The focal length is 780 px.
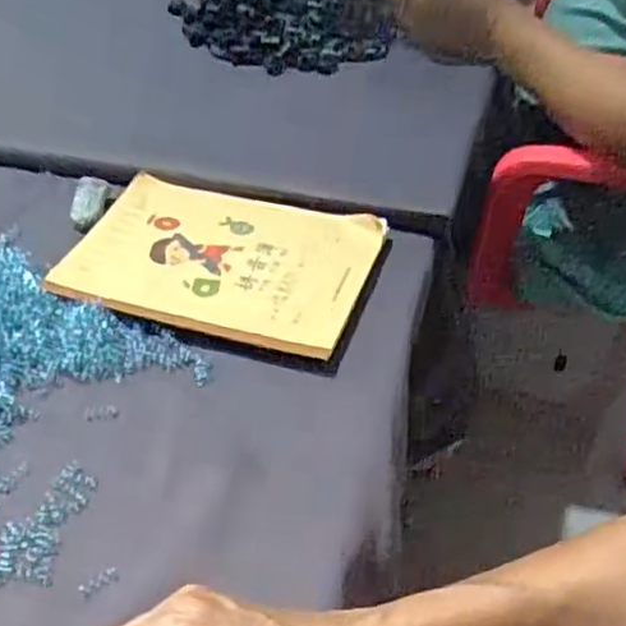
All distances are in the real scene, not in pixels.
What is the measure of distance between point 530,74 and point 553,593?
0.546m

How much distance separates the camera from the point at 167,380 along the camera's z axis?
51.0cm

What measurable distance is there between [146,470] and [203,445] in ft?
0.121

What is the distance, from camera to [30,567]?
0.417 metres

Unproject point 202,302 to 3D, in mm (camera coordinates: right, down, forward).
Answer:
(-76, -7, 546)

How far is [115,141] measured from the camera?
1.367 meters

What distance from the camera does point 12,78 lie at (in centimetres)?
131.0

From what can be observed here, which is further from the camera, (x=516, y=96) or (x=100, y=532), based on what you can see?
(x=516, y=96)

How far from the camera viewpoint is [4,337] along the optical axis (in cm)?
52.1

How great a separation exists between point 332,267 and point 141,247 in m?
0.144

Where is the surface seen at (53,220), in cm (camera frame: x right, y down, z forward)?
(-21.7, -7.7, 67.8)

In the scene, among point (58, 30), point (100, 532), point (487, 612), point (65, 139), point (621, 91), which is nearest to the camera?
point (487, 612)

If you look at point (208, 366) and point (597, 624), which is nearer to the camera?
point (597, 624)

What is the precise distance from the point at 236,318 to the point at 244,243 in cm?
8.3

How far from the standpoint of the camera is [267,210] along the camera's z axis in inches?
23.90

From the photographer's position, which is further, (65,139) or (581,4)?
(65,139)

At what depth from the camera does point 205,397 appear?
19.65 inches

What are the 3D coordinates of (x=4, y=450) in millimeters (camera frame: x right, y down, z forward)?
(-182, 82, 473)

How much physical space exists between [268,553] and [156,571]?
2.66 inches

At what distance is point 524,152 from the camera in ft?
2.332

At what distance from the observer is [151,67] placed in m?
1.170

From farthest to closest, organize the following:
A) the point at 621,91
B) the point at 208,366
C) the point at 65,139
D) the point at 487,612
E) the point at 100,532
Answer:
1. the point at 65,139
2. the point at 621,91
3. the point at 208,366
4. the point at 100,532
5. the point at 487,612

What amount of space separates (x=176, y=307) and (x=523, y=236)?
40.4 centimetres
